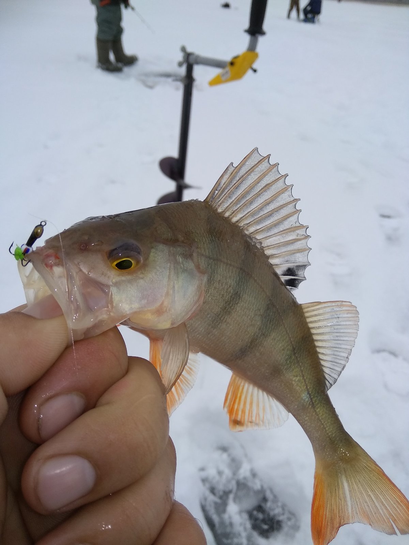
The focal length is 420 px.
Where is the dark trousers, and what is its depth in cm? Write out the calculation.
Position in the image: (109, 22)
Edge pixels: (109, 4), (109, 41)
Span in the image = 41 - 4 = 37 px
Real span ≈ 36.9 cm
Depth = focal length * real span / span in the image = 420 * 36.9 / 37 = 418.9 cm
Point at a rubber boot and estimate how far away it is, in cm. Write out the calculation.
Position in the image: (106, 57)
Edge pixels: (99, 38), (111, 71)
Span in the image = sqrt((111 - 99)^2 + (71 - 38)^2) = 35 px
Real span ≈ 37.5 cm
Depth = focal length * real span / span in the image = 420 * 37.5 / 35 = 450.0 cm
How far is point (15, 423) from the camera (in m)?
0.768
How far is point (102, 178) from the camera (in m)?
2.618
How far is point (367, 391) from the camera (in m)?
1.652
